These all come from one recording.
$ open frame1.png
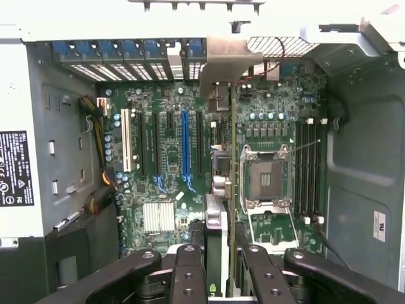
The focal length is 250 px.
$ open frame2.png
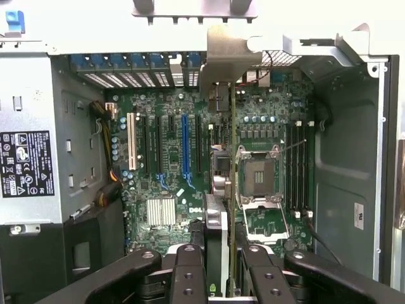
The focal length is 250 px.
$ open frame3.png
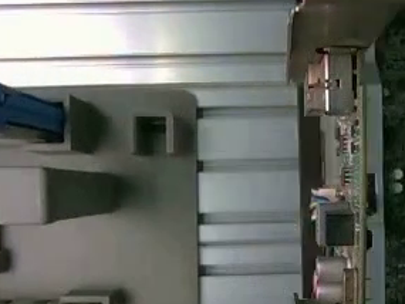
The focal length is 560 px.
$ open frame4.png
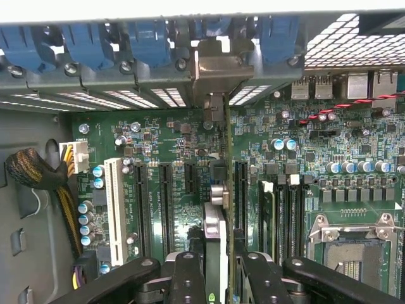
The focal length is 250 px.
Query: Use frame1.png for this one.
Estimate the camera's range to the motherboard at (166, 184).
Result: 0.362 m
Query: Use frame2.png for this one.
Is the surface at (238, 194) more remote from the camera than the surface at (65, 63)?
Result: Yep
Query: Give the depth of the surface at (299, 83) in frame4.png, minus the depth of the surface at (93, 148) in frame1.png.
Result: -0.151 m
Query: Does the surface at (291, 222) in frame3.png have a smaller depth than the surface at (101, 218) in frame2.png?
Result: Nope
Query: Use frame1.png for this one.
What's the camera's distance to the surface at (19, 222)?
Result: 0.213 m
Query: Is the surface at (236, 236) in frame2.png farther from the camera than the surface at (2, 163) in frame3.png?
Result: Nope
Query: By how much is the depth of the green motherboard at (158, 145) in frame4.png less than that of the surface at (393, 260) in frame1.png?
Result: 0.042 m
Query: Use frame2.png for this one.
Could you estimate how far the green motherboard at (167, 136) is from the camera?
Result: 0.390 m
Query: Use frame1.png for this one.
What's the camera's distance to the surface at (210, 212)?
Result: 0.135 m
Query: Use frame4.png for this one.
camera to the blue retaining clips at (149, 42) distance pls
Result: 0.079 m
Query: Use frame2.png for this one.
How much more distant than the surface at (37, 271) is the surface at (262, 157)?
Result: 0.151 m
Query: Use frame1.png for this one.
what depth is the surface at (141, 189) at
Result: 0.361 m
